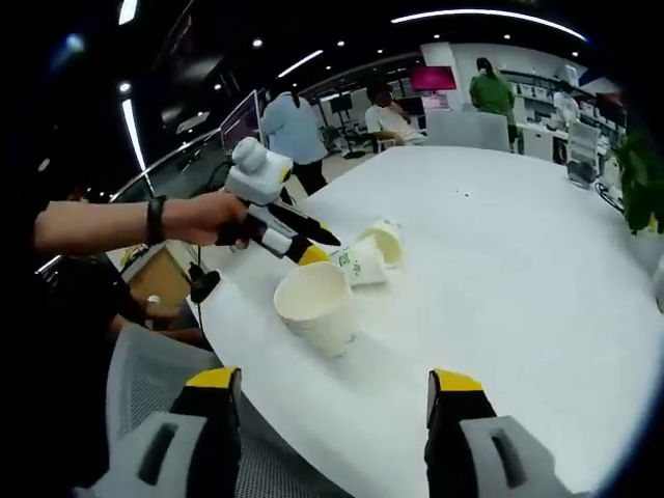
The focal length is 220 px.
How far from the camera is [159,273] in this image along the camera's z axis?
4.471 feet

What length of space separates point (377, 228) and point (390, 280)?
0.268ft

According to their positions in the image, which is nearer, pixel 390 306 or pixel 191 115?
pixel 390 306

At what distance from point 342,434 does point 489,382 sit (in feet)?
0.538

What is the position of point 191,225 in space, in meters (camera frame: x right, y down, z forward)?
(-0.180, -0.052, 0.232)

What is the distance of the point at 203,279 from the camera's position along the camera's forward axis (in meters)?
0.487

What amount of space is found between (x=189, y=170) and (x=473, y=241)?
620.6 centimetres

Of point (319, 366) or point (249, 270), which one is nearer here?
point (319, 366)

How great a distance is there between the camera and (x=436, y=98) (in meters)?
1.910

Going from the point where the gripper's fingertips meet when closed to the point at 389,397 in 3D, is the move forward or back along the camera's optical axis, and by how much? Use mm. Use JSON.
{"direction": "forward", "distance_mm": 68}

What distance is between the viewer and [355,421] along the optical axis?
185 mm

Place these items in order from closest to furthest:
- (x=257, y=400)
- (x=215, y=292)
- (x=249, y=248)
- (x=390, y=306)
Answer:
(x=257, y=400) → (x=390, y=306) → (x=215, y=292) → (x=249, y=248)

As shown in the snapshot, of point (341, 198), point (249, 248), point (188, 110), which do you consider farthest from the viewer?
point (188, 110)

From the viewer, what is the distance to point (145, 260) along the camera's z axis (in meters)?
1.255

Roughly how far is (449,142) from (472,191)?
0.608 m

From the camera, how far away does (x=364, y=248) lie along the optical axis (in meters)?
0.303

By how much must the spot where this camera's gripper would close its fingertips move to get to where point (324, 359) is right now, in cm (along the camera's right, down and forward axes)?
(-2.2, 6.2, 13.0)

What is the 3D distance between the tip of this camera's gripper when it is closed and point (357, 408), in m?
0.119

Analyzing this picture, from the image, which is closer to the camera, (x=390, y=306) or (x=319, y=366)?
(x=319, y=366)

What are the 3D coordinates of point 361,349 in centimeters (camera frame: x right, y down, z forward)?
(3.5, 10.2, 25.4)

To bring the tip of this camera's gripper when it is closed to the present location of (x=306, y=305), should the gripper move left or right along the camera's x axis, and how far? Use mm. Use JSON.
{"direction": "left", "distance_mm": 39}

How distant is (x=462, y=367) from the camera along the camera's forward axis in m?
0.190

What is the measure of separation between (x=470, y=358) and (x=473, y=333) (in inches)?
1.34

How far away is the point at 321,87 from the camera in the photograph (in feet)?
13.818

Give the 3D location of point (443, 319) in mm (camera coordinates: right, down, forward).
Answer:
(140, 67, 246)

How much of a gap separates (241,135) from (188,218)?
470 millimetres

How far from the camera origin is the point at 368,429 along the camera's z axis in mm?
174
